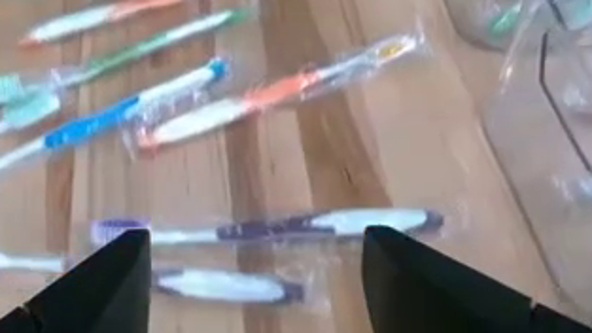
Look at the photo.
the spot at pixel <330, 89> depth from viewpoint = 38.4 centimetres
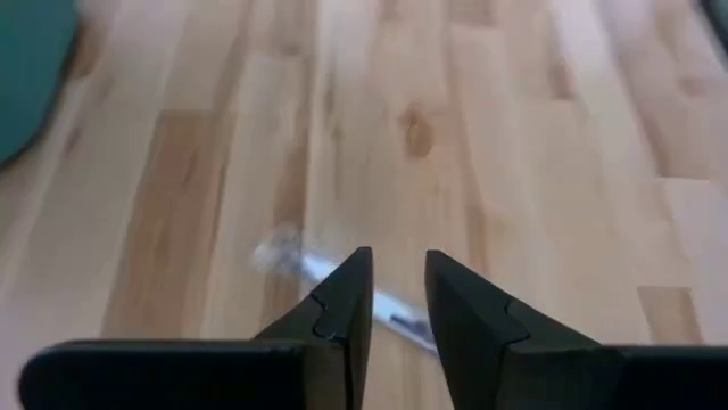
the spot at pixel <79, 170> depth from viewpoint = 19.3 centimetres
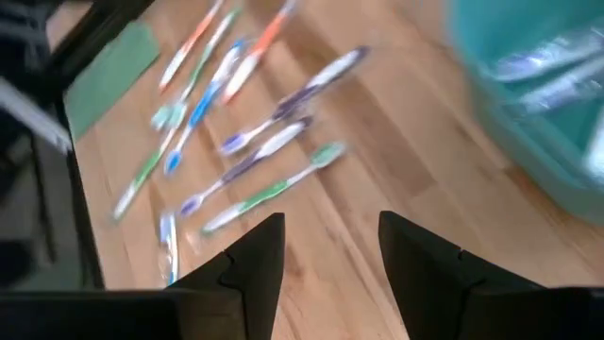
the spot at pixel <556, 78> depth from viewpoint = 22.5 centimetres
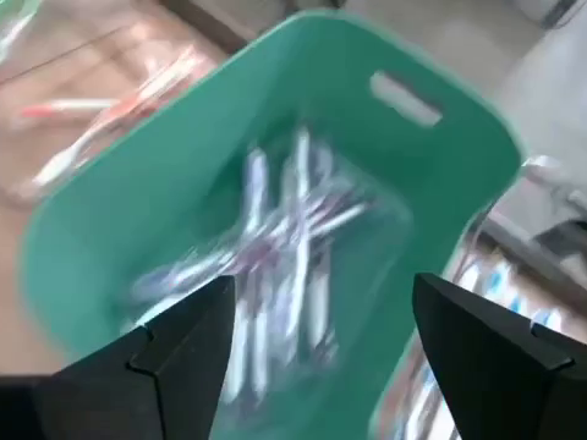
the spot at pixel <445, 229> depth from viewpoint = 29.9 centimetres
